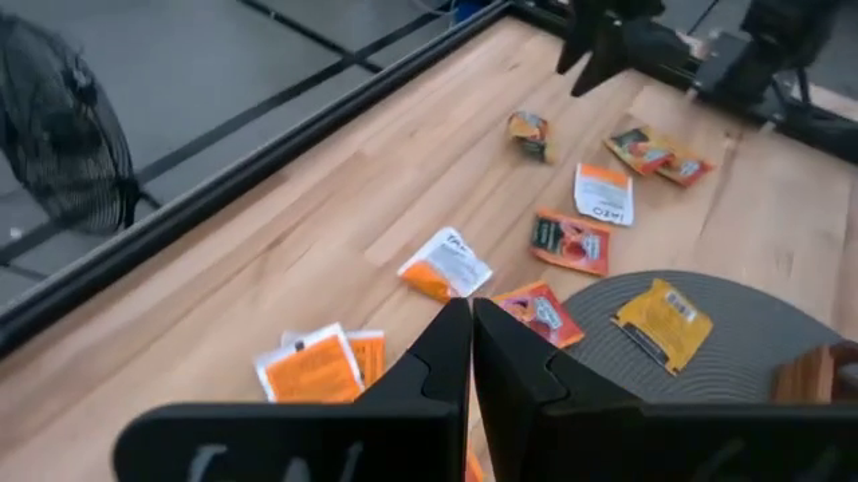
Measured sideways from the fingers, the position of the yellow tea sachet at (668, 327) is 19.5 cm right.
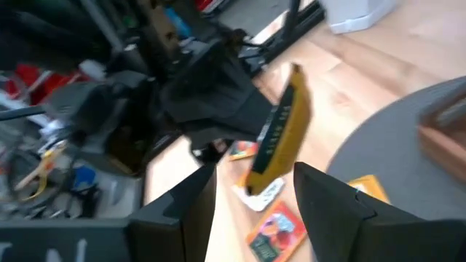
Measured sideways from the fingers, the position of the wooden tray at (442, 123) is 19.2 cm right.
